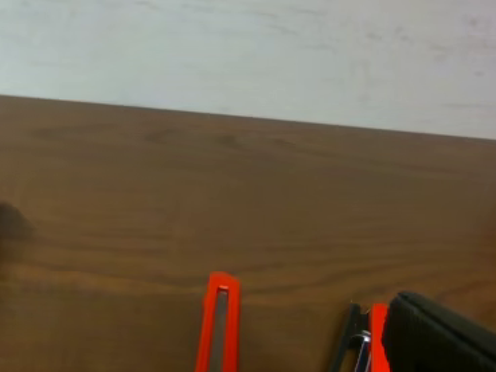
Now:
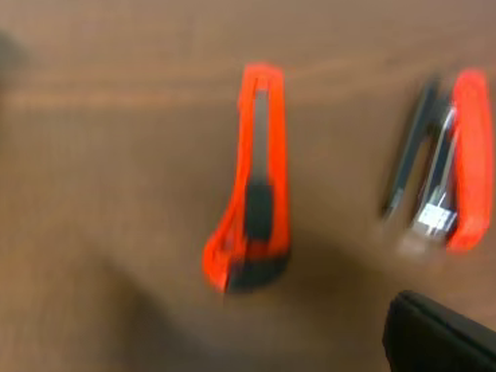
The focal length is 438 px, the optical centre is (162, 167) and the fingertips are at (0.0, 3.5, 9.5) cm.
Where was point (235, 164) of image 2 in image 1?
[195, 358]
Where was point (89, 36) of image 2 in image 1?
[86, 222]
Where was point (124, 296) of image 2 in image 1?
out of view
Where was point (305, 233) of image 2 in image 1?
out of view
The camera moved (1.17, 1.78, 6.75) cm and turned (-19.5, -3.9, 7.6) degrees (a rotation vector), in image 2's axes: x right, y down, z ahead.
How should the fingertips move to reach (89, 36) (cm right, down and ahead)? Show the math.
Same point in image 1: (86, 222)
Lens distortion: small
Corrected for the turn = (86, 222) rotated by (19.5, 3.9, -7.6) degrees = (114, 79)
Shift in y = 79 - 36 = 43 px
Pixels from centre = 79 - 167 = -88 px
Depth = (focal length * move down - pixels from centre * move ahead) / shift = (438 * 1.78 - (-88) * 6.75) / 43 = (779.64 - (-594)) / 43 = 1373.64 / 43 = 31.9 cm
Right of the camera = (x - centre x) * depth / focal length = (89 - 162) * 31.9 / 438 = -5.3 cm
Down from the camera = (y - centre y) * depth / focal length = (36 - 167) * 31.9 / 438 = -9.5 cm
From the fingertips = (right, down, depth) - fingertips = (-5.3, -9.5, 31.9) - (0.0, 3.5, 9.5) = (-5.3, -13.0, 22.4) cm
Would the fingertips close on that exact spot? no
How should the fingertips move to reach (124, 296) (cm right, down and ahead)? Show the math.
Same point in image 1: out of view, so can't triangulate
Depth by eye: about 19.3 cm
Right of the camera = (x - centre x) * depth / focal length = (124 - 162) * 19.3 / 438 = -1.7 cm
Down from the camera = (y - centre y) * depth / focal length = (296 - 167) * 19.3 / 438 = 5.7 cm
From the fingertips = (right, down, depth) - fingertips = (-1.7, 5.7, 19.3) - (0.0, 3.5, 9.5) = (-1.7, 2.2, 9.8) cm
Would the fingertips close on that exact spot? no
